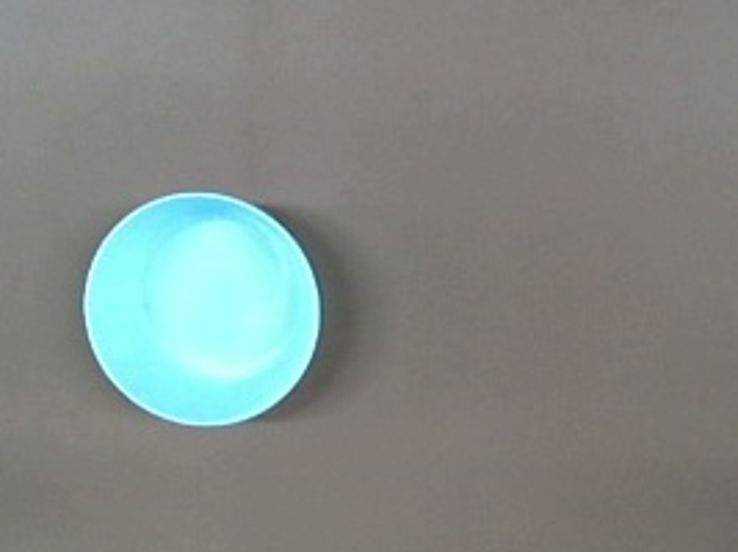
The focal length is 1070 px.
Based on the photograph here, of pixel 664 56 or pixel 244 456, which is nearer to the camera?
pixel 664 56

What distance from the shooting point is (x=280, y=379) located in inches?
21.62

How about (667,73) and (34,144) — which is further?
(34,144)

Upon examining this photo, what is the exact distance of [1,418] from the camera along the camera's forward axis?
600 mm

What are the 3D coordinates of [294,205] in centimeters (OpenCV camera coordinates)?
(-3.9, -3.7, 56.6)

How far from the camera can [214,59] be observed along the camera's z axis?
558mm

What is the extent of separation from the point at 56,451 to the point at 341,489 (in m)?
0.161

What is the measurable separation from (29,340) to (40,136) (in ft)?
0.369

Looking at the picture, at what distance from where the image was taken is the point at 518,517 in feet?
1.904

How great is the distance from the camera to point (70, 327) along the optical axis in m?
0.588

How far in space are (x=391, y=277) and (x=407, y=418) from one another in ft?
0.254

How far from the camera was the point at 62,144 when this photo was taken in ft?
1.879

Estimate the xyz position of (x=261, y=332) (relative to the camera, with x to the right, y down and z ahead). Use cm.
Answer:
(-5.7, 3.0, 57.3)

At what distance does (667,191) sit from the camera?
546 millimetres

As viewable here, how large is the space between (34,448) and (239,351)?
13.2 cm

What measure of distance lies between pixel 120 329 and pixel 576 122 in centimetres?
25.8

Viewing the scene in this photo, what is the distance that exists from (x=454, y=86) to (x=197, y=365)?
20.1 centimetres

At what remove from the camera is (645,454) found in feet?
1.864

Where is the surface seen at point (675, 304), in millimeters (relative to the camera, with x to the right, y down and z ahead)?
(160, 15, 555)

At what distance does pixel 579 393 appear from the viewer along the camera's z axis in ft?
1.859

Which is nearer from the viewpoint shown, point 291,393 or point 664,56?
point 664,56
